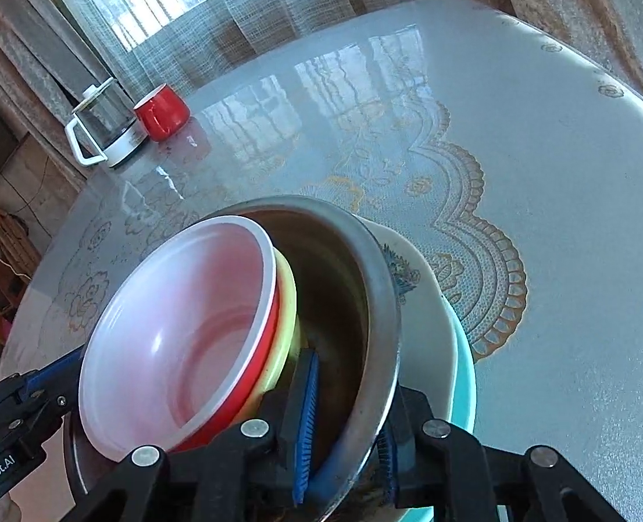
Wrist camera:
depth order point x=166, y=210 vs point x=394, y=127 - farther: point x=166, y=210
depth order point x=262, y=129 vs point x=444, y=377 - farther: point x=262, y=129
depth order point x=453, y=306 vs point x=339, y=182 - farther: point x=339, y=182
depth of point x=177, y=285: 0.18 meters
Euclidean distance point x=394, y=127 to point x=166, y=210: 0.28 meters
